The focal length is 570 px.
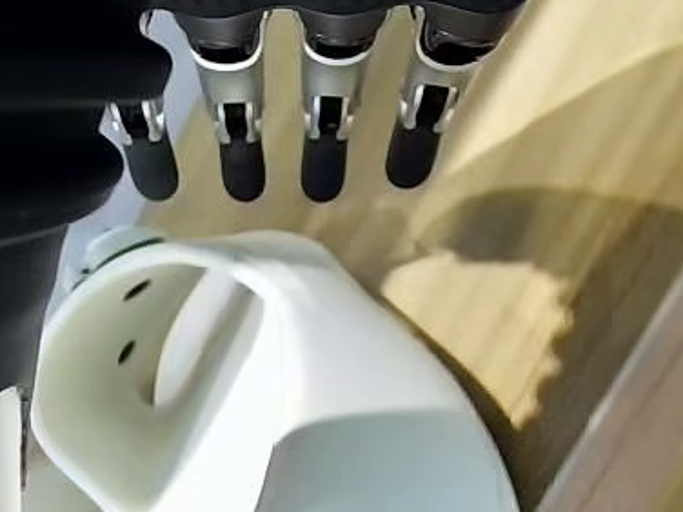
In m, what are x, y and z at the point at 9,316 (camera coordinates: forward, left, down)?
(0.064, 0.039, 0.007)

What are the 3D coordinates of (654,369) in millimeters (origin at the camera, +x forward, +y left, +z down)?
(179, -93, 34)

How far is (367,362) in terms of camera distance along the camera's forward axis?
0.508 ft

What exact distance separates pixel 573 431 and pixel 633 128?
3.62 inches

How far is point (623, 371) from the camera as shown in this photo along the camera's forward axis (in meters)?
0.174

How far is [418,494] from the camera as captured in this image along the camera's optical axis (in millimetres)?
147

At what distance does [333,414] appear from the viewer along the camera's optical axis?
0.147 m

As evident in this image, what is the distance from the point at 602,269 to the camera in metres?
0.180

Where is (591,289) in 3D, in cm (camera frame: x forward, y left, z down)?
(18.0, -7.5, 1.1)

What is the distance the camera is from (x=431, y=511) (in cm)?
14.5

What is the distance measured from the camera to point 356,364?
0.503 ft

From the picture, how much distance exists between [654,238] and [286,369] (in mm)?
112

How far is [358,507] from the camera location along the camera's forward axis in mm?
146

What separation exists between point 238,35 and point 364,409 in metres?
0.095

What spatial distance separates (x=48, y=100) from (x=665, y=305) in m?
0.170

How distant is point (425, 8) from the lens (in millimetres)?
101

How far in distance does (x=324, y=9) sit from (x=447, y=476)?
0.116 meters

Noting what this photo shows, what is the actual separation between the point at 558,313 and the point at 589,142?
0.053 meters
